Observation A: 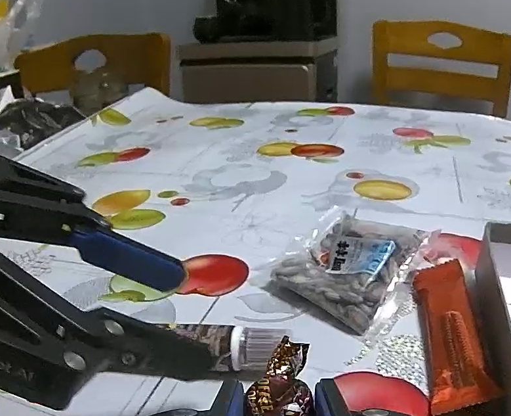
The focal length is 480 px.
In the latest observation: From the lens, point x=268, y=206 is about 42 centimeters away.
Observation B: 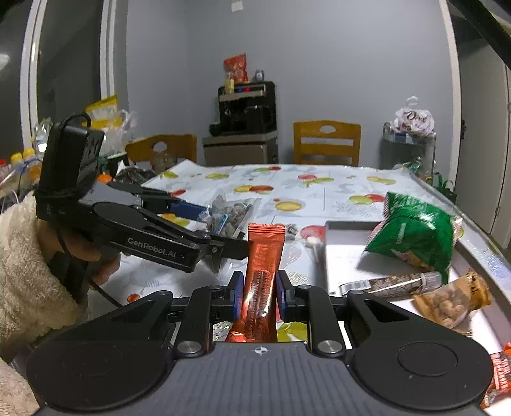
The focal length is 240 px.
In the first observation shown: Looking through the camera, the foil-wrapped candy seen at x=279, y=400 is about 14 centimeters away.
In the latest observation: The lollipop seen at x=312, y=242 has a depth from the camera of 35 centimeters.
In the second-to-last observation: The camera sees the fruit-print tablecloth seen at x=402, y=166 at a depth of 50 centimeters.
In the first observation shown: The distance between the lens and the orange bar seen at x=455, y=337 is 22 centimeters.
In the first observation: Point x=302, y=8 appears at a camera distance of 141 centimeters.
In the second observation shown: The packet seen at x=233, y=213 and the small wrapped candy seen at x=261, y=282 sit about 10 centimeters from each other.
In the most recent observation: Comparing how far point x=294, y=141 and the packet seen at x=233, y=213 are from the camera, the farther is point x=294, y=141.
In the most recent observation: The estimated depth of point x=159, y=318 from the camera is 7 centimeters.
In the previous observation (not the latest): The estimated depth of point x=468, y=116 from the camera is 73 centimeters.
